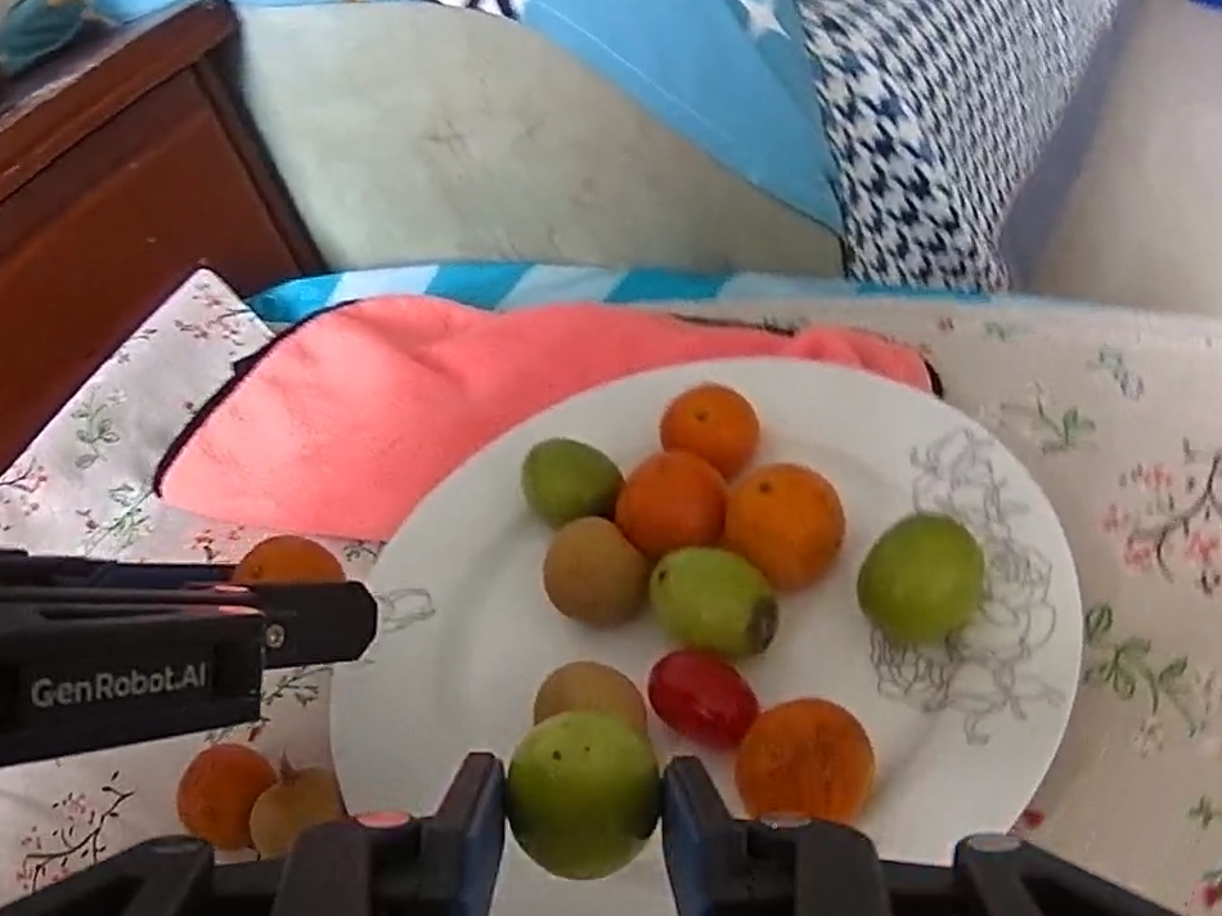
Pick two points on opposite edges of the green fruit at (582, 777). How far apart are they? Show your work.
Physical size ≈ 2.5 cm
Edge pixels: (580, 880), (584, 712)
Size in pixels = √((584 − 580)² + (880 − 712)²) = 168 px
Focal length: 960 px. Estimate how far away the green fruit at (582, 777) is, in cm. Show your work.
Distance from the camera = focal length × physical size / size in pixels = 960 × 2.5 / 168 = 14.3 cm
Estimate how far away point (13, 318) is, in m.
0.404
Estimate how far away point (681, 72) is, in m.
0.341
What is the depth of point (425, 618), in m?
0.284
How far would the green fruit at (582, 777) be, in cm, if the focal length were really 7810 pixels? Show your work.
Distance from the camera = focal length × physical size / size in pixels = 7810 × 2.5 / 168 = 116.2 cm
